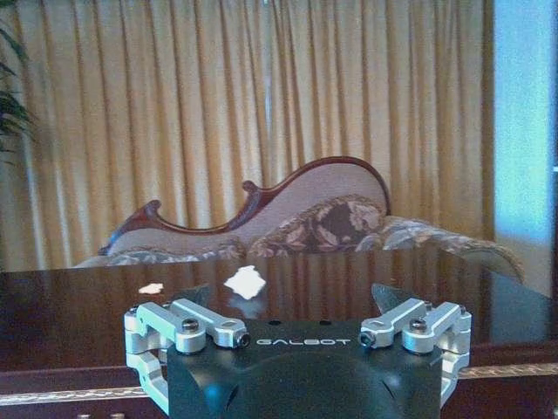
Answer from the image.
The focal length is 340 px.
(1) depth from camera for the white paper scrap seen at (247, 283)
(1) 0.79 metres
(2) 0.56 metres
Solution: (2) 0.56 metres
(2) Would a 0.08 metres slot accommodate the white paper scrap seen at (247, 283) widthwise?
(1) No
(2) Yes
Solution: (2) Yes
